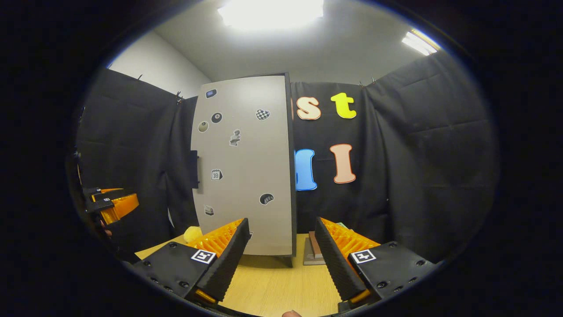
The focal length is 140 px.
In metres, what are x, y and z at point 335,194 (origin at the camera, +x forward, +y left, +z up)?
(0.824, -0.345, -0.241)

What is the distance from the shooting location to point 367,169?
807 mm

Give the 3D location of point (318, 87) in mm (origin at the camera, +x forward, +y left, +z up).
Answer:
(982, -305, 687)

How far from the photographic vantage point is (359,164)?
850mm

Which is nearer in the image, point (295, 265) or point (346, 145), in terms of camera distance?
point (295, 265)

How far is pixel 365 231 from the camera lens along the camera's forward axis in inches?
28.59

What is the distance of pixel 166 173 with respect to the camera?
82.0 cm

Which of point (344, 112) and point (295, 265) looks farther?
point (344, 112)

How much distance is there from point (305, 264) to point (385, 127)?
3.366ft

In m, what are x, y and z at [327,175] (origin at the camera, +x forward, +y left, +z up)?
(0.843, -0.284, -0.102)

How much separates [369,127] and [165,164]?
157.9cm

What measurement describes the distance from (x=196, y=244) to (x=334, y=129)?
0.977m

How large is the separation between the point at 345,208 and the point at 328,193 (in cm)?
17.9

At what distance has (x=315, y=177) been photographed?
84.0 centimetres

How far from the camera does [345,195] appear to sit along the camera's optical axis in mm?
820

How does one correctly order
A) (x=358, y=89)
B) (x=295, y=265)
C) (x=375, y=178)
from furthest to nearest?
1. (x=358, y=89)
2. (x=375, y=178)
3. (x=295, y=265)

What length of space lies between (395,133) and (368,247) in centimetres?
92.9

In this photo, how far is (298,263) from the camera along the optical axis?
0.460m

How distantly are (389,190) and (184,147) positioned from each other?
144.0 centimetres

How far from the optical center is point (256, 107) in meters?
0.425

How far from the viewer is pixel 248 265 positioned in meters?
0.437

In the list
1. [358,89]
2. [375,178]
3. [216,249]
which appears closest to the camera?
[216,249]
